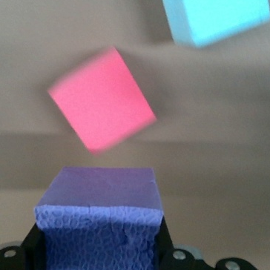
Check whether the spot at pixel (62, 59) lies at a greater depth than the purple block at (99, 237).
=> Yes.
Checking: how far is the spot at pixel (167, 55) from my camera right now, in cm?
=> Estimated at 26.5 cm.
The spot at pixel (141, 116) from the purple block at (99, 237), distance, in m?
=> Somewhere around 0.110 m.
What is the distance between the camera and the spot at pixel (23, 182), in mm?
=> Estimated at 292 mm.
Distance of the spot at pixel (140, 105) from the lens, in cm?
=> Roughly 21.8 cm from the viewpoint.
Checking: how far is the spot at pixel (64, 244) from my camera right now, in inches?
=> It's roughly 5.2 in from the lens.
